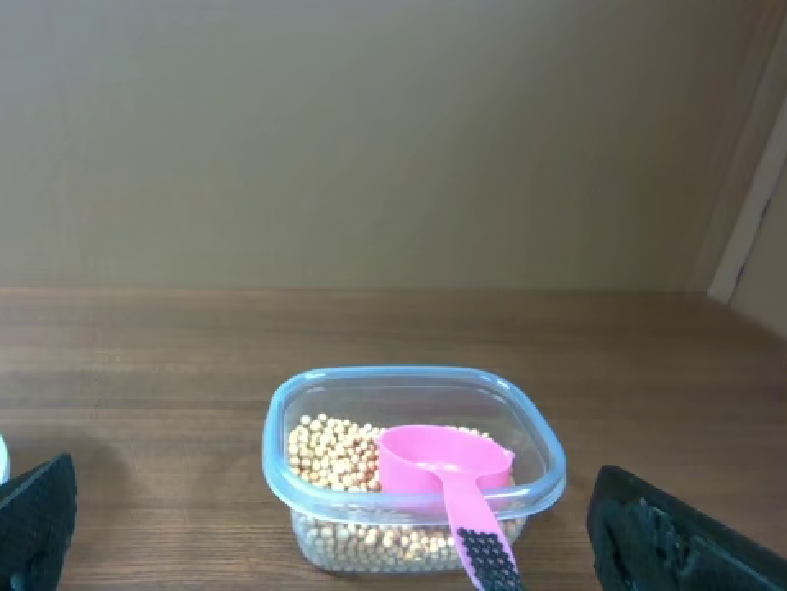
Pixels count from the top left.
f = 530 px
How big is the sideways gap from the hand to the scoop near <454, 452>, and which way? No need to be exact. Right: 3in
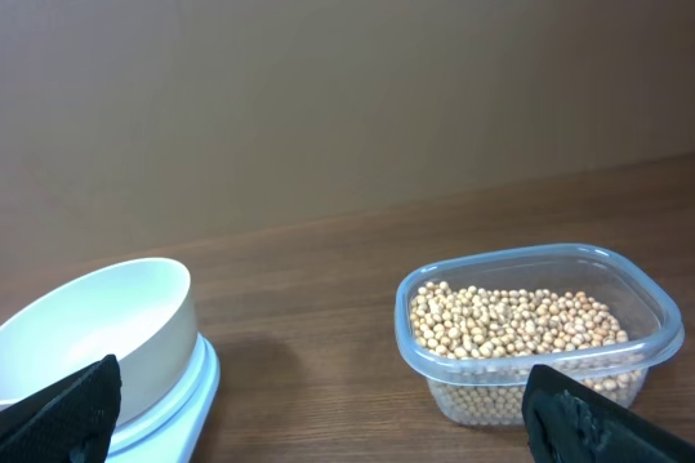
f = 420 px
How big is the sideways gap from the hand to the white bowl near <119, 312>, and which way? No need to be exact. Left: 8in
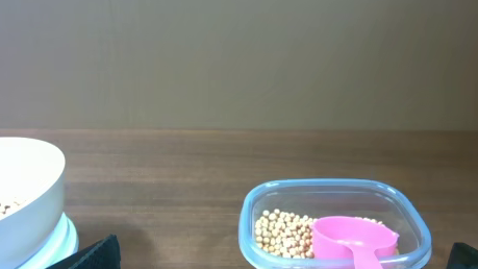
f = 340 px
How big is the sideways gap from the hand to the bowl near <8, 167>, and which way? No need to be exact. Left: 11in
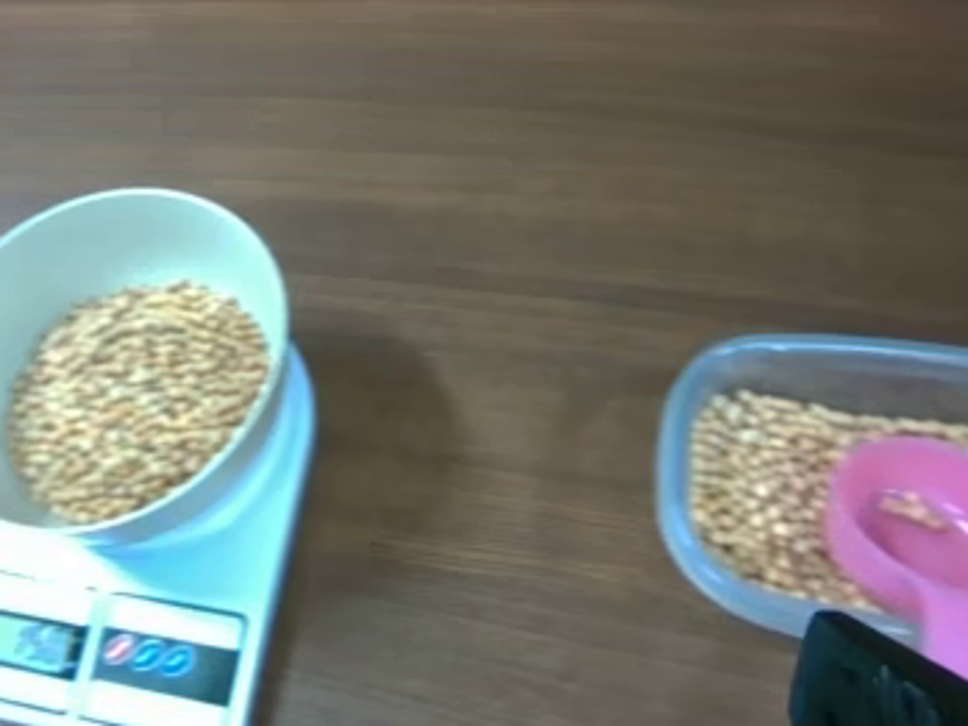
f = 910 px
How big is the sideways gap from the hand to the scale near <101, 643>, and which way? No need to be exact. Left: 5in
